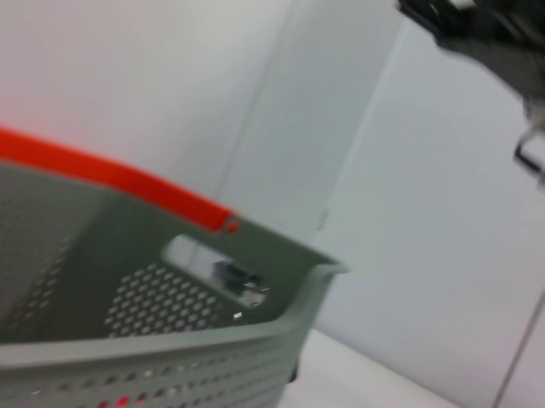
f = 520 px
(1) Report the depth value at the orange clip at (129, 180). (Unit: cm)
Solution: The depth is 47.9cm.
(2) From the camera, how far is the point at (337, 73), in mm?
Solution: Looks like 808mm.
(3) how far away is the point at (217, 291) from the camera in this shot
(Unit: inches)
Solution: 17.2in, roughly.
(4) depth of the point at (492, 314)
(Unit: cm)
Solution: It's 85.6cm away.
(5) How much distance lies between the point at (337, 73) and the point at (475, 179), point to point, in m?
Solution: Estimated: 0.304m.
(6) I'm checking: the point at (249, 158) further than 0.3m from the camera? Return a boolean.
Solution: True
